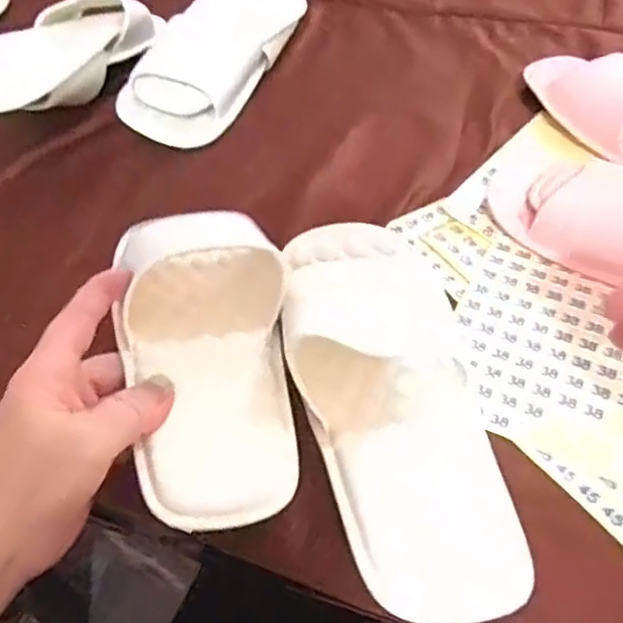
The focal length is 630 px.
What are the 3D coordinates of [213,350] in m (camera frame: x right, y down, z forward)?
(-0.053, 0.021, 0.340)

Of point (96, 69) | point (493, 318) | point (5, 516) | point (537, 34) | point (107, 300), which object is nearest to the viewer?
point (5, 516)

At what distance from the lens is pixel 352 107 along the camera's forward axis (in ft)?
1.874

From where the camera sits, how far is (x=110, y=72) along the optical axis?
0.583m

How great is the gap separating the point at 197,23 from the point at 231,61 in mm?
59

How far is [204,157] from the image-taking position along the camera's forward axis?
1.685 ft

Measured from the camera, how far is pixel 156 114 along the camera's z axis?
0.523 m

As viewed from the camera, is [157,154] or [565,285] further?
[157,154]

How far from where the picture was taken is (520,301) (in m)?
0.395

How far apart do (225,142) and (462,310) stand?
259 millimetres

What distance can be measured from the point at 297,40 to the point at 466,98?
0.659ft

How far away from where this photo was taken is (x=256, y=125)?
1.803 ft

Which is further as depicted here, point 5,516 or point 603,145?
point 603,145

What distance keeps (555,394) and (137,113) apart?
0.387m

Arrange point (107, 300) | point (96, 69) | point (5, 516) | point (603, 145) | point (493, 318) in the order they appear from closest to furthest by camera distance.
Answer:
point (5, 516), point (107, 300), point (493, 318), point (603, 145), point (96, 69)

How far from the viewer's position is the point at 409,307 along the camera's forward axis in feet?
1.248

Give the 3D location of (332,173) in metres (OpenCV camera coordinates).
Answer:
(0.017, -0.111, 0.505)

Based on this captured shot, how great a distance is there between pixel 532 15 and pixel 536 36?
51mm

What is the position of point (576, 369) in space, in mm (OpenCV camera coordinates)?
(149, 32, 361)

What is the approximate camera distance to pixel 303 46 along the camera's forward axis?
0.647m

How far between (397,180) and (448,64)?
7.46 inches

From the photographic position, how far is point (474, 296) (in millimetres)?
399

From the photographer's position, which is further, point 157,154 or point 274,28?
point 274,28
